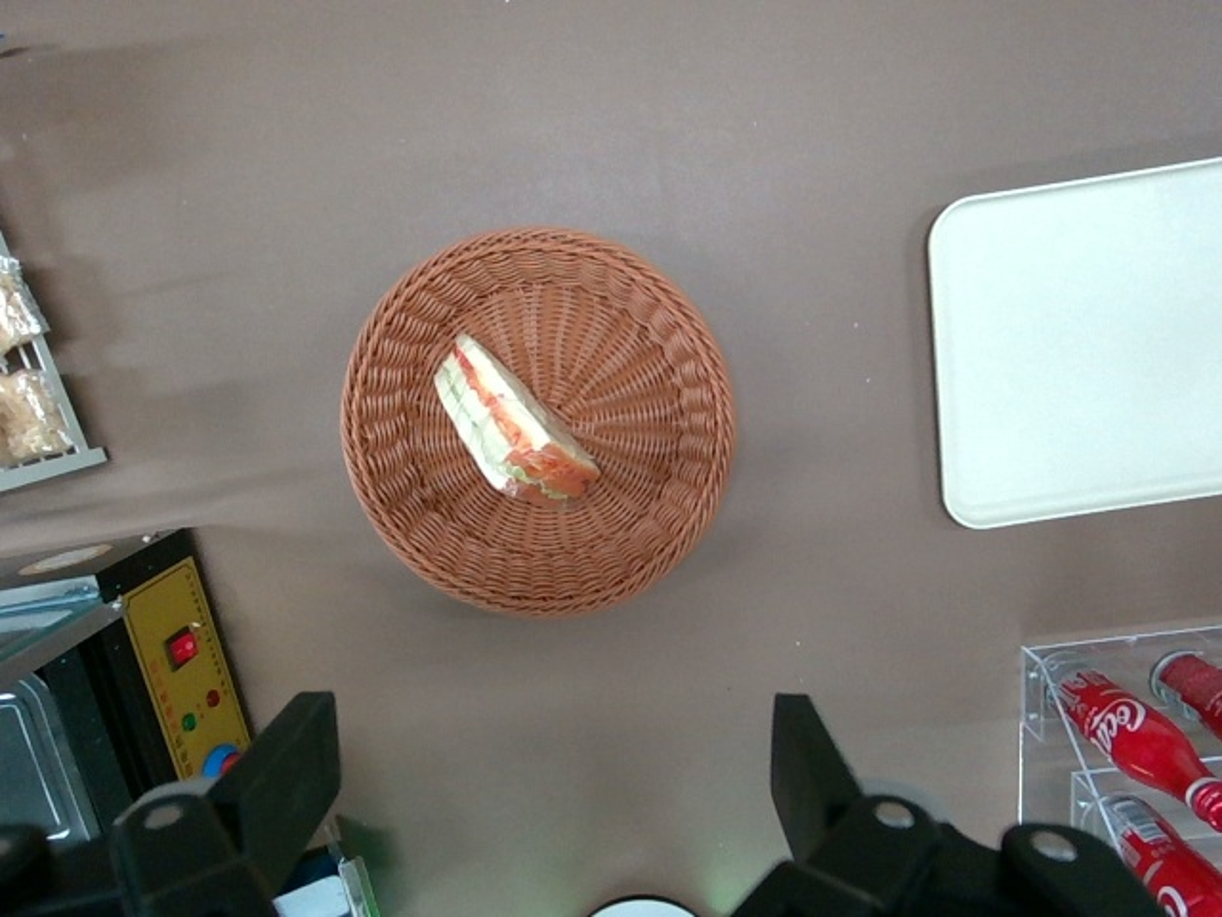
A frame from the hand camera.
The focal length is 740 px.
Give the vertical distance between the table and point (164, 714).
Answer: 10.4 centimeters
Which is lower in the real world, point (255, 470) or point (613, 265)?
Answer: Point (255, 470)
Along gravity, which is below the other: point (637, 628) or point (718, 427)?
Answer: Point (637, 628)
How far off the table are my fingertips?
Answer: 45.1 centimeters
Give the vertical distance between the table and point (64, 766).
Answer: 15.0 centimeters
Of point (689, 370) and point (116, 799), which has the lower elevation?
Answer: Point (689, 370)
